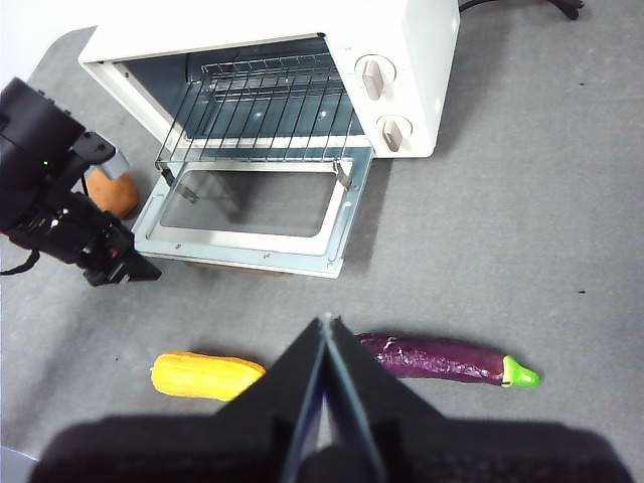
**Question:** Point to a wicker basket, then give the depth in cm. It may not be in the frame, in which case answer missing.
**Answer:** missing

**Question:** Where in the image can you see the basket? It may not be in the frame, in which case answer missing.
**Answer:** missing

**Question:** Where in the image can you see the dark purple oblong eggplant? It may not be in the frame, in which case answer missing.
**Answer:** [443, 358]

